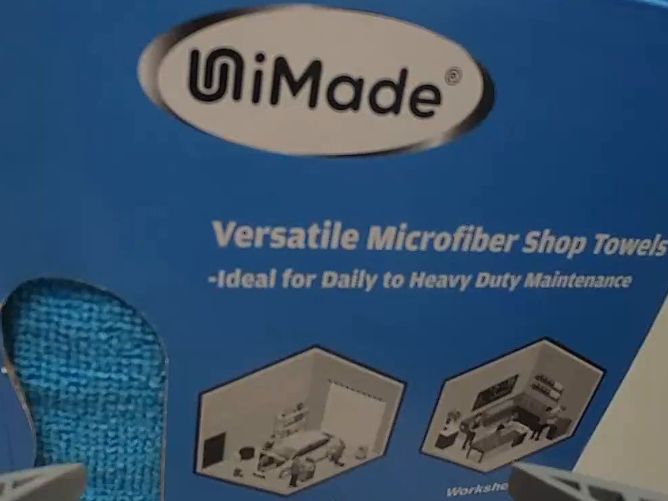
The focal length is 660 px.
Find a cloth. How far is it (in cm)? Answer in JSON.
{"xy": [83, 356], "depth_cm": 12.3}
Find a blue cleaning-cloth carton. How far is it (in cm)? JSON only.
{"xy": [294, 226], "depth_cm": 11.7}
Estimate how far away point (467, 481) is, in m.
0.171
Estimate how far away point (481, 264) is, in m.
0.132
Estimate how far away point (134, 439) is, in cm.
13.7
